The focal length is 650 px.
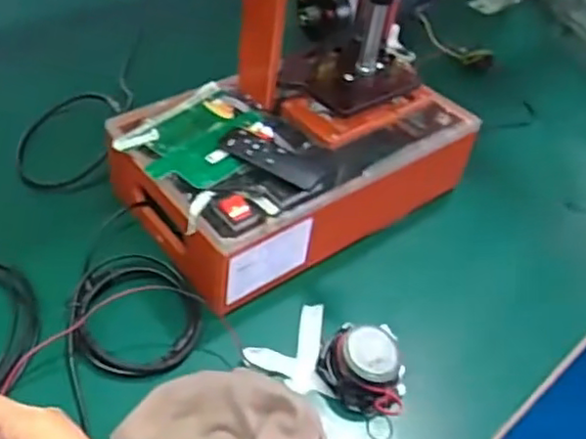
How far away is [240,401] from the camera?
48.6 cm

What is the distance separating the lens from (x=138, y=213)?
626 millimetres

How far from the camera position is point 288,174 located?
0.566 metres

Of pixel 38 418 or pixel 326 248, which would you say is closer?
pixel 38 418

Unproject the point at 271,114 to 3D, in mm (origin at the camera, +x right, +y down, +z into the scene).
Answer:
(-22, -106, 651)

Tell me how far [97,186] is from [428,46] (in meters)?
0.518

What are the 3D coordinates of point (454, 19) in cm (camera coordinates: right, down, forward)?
(25.2, -31.6, 103.7)

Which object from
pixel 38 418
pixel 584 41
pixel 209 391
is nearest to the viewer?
pixel 38 418

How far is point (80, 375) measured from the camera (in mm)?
514

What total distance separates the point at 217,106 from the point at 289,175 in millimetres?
124

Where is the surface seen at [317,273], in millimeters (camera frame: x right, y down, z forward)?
(22, 51, 635)

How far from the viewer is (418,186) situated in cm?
66.8

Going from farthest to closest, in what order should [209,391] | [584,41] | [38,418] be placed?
1. [584,41]
2. [209,391]
3. [38,418]

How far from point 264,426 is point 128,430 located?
0.329 feet

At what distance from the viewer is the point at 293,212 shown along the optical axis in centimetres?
55.4

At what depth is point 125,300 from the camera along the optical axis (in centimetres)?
56.9

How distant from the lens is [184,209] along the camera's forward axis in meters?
0.543

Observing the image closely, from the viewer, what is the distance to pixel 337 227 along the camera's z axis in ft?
2.012

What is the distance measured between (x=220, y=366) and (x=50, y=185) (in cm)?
27.1

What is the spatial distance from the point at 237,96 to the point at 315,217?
6.77 inches

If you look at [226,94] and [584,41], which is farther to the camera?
[584,41]

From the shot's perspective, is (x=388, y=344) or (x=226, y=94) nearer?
(x=388, y=344)

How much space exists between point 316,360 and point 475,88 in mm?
490
